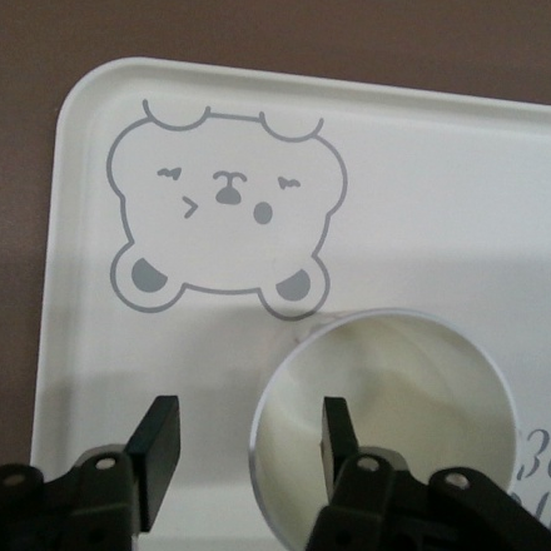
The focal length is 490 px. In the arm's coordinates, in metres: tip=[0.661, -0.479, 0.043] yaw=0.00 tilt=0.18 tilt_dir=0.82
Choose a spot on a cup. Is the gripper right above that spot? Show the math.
Cup: at (430, 400)
Spot straight below the gripper: (249, 439)
Error right in the image ≈ 0.075 m
Error up in the image ≈ 0.004 m
Image right, in the arm's axes = (cos(yaw), sin(yaw)) = (cos(0.00), sin(0.00)) = (1.000, 0.000)
Image up, in the arm's axes = (-sin(yaw), cos(yaw)) = (0.000, 1.000)
Move = error right × image right + error up × image up = 0.075 × (1.000, 0.000) + 0.004 × (0.000, 1.000) = (0.075, 0.004) m
New position = tip + move = (0.661, -0.479) + (0.075, 0.004) = (0.736, -0.475) m
Distance to move = √(0.075² + 0.004²) = 0.075 m
Lined up (within 0.02 m)? 0.075 ≥ 0.02, so no
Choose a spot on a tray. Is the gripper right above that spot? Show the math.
Tray: at (234, 205)
Spot straight below the gripper: (249, 439)
Error right in the image ≈ -0.002 m
Error up in the image ≈ 0.086 m
Image right, in the arm's axes = (cos(yaw), sin(yaw)) = (cos(0.00), sin(0.00)) = (1.000, 0.000)
Image up, in the arm's axes = (-sin(yaw), cos(yaw)) = (0.000, 1.000)
Move = error right × image right + error up × image up = -0.002 × (1.000, 0.000) + 0.086 × (0.000, 1.000) = (-0.002, 0.086) m
New position = tip + move = (0.661, -0.479) + (-0.002, 0.086) = (0.659, -0.393) m
Distance to move = √((-0.002)² + 0.086²) = 0.086 m
Lined up (within 0.02 m)? 0.086 ≥ 0.02, so no
